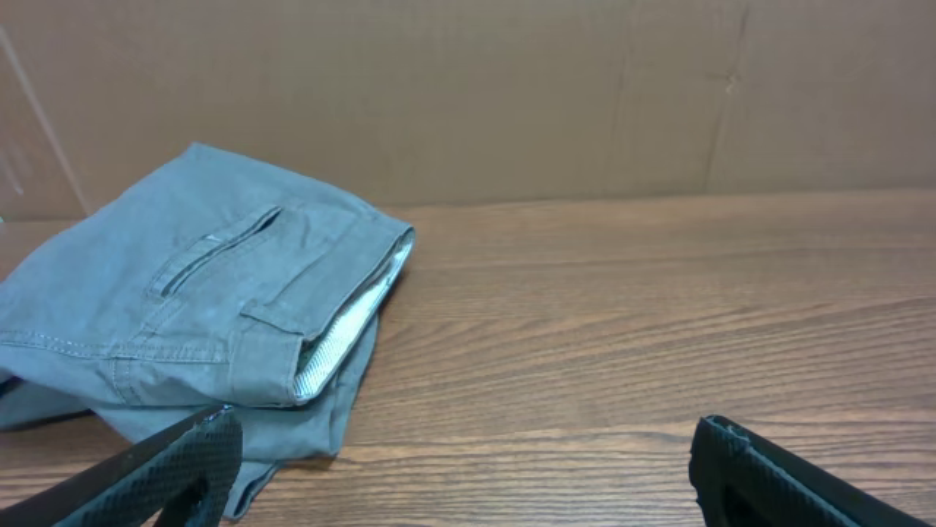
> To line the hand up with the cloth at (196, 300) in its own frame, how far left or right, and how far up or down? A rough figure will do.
18 cm to the left; 8 cm down
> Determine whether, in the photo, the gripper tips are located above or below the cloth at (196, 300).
Below
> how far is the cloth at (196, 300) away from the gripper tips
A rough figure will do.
About 27 cm
